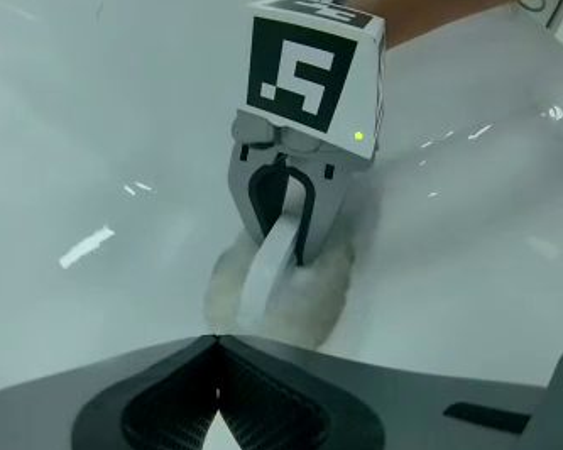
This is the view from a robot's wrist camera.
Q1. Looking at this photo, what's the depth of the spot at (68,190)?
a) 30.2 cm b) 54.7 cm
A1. a

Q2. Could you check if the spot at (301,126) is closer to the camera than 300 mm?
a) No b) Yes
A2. b

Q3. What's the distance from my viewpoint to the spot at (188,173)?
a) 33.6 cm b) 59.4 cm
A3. a

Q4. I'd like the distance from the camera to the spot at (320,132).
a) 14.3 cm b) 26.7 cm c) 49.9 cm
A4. a

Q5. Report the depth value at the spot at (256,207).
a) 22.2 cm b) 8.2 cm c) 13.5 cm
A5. a

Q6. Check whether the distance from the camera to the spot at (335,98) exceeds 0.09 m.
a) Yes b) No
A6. a

